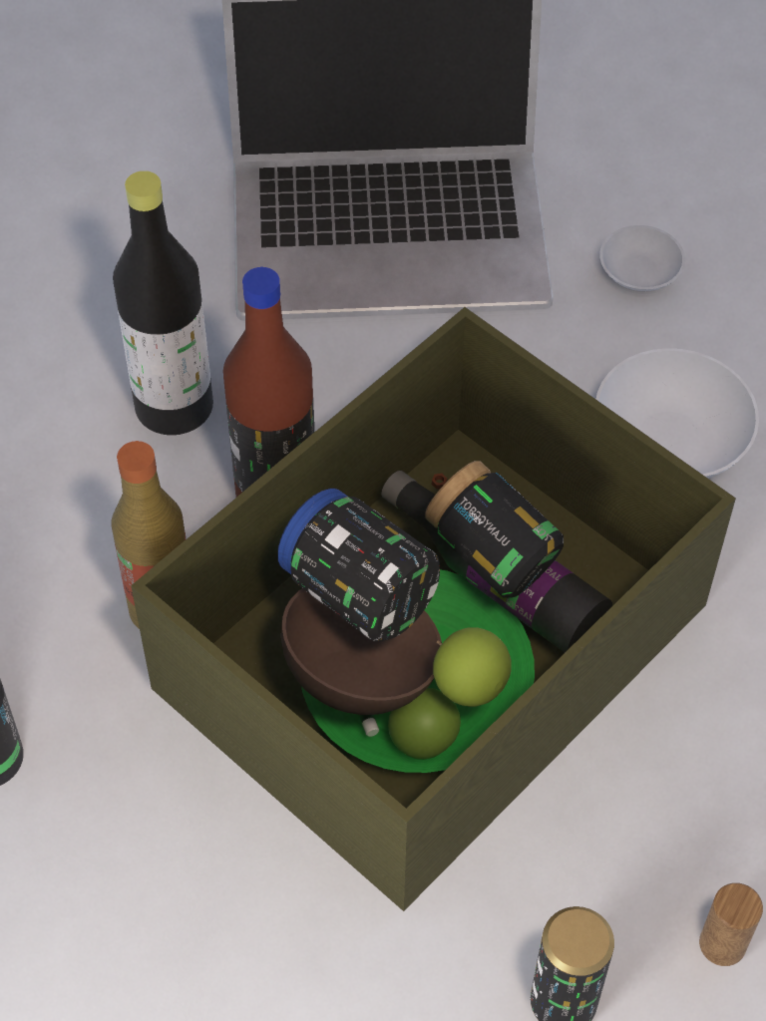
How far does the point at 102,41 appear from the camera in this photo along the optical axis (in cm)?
211.8

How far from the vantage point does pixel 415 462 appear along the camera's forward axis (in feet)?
5.844

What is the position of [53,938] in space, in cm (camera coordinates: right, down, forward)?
(-26.5, 34.5, 152.7)

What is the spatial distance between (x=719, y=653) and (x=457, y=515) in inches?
11.26

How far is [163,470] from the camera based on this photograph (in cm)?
178.8

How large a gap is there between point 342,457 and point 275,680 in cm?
20.4

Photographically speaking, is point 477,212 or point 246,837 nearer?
point 246,837

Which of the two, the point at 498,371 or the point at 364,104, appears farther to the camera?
the point at 364,104

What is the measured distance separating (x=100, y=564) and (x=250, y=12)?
0.577 metres

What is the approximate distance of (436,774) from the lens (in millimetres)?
1608

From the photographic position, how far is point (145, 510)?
5.078 ft

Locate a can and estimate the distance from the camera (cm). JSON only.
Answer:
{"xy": [572, 965], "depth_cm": 137.7}

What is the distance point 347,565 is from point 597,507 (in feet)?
1.024

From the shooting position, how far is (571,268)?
193.2 centimetres

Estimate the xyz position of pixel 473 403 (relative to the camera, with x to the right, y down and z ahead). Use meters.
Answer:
(0.084, -0.099, 1.761)

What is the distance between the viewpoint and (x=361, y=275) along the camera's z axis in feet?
6.265

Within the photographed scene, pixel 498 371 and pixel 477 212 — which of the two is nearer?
pixel 498 371

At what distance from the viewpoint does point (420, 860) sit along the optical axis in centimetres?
149.0
